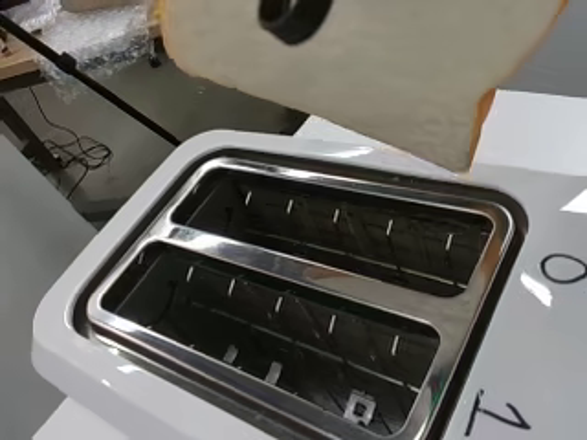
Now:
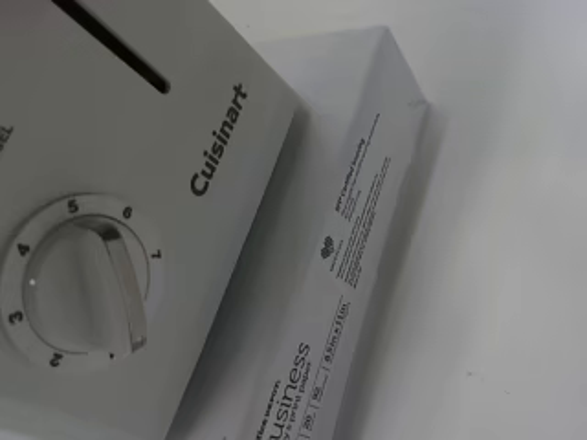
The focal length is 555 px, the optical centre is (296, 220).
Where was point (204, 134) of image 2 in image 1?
out of view
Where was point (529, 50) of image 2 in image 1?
out of view
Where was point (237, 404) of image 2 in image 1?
out of view
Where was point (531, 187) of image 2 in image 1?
out of view
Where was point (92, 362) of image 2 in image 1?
out of view
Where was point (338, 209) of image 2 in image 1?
out of view
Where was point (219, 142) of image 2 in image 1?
out of view
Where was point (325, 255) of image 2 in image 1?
out of view
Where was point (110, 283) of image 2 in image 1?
out of view
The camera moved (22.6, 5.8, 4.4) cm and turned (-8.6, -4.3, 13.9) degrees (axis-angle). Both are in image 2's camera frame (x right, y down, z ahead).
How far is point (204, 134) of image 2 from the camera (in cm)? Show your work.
Match in image 1: out of view, so can't triangulate
Depth ≈ 18.9 cm
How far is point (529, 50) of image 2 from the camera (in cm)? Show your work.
Match in image 1: out of view, so can't triangulate
Depth ≈ 25.4 cm
